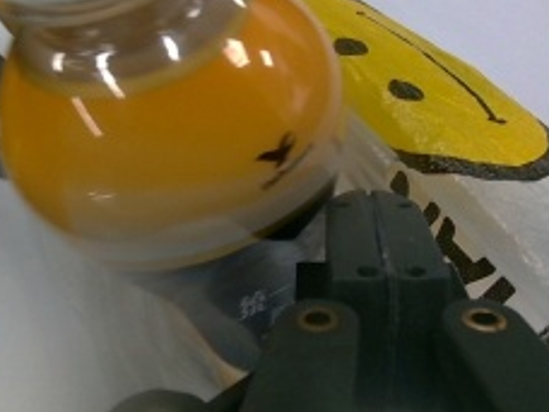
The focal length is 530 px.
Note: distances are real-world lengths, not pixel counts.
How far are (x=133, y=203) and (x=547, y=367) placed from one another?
0.192 feet

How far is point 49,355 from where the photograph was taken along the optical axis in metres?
0.204

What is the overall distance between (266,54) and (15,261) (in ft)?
0.630

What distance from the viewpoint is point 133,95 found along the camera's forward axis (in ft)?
0.241

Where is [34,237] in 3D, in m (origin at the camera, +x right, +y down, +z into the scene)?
(-0.102, 0.013, 0.235)

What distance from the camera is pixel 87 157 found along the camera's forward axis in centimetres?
7.6

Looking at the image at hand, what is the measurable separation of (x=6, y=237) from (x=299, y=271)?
0.631 feet

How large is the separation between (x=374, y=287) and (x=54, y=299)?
0.572 feet

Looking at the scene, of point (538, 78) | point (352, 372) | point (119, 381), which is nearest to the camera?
point (352, 372)

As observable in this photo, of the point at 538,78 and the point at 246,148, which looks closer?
the point at 246,148

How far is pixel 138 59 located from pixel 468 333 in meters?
0.057

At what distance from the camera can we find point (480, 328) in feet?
0.219

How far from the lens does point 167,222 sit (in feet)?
0.260

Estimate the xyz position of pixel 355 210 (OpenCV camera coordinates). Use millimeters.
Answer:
(16, 1, 101)

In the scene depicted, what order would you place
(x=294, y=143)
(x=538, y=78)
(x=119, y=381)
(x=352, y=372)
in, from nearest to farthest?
(x=352, y=372) < (x=294, y=143) < (x=119, y=381) < (x=538, y=78)

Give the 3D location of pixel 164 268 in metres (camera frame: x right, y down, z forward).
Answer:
(-0.017, 0.010, 0.085)

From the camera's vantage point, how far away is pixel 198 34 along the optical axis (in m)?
0.074

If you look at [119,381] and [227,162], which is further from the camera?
[119,381]

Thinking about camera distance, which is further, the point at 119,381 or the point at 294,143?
the point at 119,381

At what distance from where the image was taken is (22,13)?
69mm

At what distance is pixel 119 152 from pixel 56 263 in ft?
0.550

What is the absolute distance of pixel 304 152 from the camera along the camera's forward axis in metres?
0.083

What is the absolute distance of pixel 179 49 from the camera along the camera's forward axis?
0.073 meters
